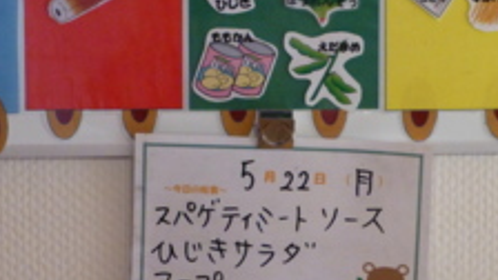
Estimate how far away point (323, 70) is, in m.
0.863
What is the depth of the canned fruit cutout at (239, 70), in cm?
86.1
